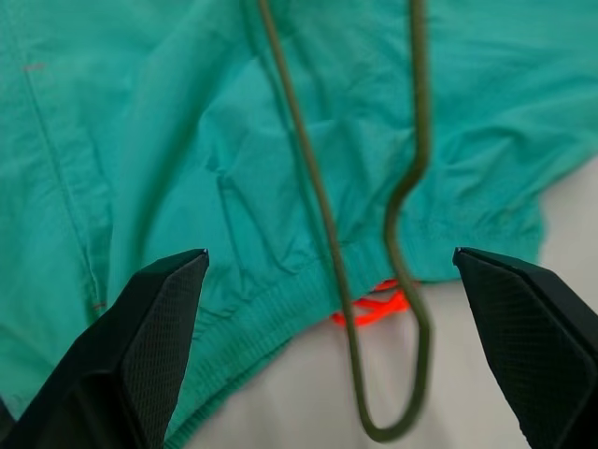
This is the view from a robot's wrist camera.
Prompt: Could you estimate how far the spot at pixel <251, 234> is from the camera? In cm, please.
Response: 16.6cm

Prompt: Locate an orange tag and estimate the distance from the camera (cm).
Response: <374, 307>, 17.4cm

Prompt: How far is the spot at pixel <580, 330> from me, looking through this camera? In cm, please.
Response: 6.1cm

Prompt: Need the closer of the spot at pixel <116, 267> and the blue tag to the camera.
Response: The camera can't see the blue tag from here.

